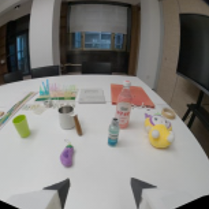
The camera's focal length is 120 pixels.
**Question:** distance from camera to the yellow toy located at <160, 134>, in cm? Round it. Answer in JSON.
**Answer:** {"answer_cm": 43}

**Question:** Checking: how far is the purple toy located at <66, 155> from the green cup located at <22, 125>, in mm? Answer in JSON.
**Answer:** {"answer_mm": 242}

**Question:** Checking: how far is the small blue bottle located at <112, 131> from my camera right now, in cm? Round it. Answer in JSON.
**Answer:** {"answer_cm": 41}

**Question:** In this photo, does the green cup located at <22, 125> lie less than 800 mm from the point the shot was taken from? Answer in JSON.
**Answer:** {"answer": true}

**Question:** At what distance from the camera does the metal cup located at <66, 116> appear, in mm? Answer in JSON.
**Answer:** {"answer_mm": 488}

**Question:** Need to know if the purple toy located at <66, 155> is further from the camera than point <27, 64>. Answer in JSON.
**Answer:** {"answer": false}

